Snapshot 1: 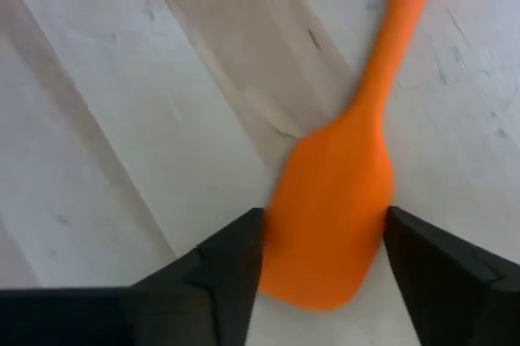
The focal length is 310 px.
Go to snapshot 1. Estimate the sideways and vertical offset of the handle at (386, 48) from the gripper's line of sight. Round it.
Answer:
0.01 m right and 0.06 m up
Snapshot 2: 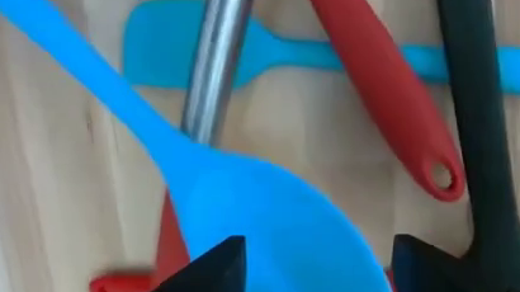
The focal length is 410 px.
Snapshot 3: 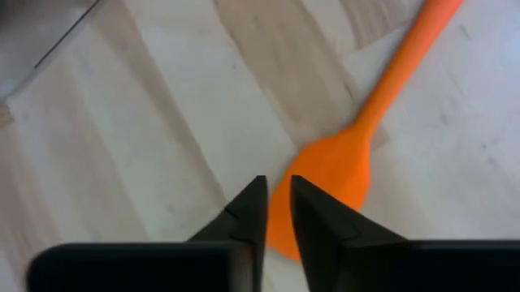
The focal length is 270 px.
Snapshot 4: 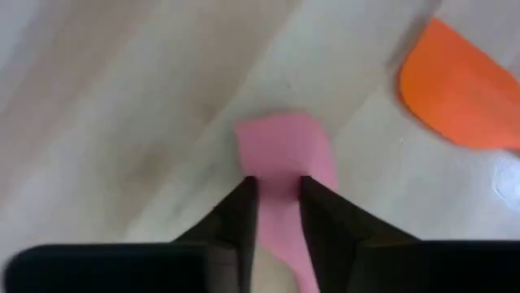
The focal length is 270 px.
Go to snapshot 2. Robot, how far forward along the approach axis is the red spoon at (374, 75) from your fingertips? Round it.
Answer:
0.07 m
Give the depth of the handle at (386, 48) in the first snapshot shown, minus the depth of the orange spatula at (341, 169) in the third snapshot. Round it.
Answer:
-0.04 m
